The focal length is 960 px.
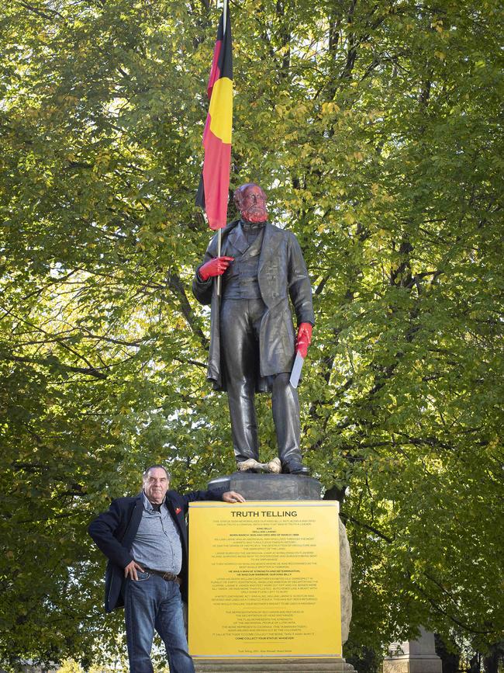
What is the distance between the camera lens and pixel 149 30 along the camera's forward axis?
13.6m

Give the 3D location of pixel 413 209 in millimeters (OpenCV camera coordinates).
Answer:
(2241, -1763, 13297)

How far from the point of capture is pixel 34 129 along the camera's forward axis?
43.6ft

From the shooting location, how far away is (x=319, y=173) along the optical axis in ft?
44.7

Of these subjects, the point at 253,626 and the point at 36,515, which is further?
the point at 36,515

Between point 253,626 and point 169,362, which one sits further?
point 169,362

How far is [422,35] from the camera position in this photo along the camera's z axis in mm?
13023

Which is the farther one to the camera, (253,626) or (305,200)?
(305,200)

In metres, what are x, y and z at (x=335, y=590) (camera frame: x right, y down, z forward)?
(0.46, 1.41, 5.34)

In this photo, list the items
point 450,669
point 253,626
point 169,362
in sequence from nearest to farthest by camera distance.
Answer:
point 253,626 < point 169,362 < point 450,669

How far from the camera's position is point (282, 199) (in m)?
12.2

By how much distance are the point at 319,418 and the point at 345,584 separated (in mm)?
7343

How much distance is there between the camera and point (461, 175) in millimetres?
12672

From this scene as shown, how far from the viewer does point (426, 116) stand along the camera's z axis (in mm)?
14242

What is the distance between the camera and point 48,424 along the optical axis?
12.9m

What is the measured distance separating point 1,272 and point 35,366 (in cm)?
172

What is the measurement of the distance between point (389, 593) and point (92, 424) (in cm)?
543

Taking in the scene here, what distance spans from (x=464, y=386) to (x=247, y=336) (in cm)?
731

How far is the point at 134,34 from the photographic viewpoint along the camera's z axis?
13484mm

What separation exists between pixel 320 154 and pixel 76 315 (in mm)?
5093

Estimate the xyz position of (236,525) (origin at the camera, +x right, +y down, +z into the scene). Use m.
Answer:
(-0.09, 1.06, 5.42)

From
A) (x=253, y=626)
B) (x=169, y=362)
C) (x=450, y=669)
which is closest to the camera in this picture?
(x=253, y=626)

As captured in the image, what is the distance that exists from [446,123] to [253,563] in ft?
30.6
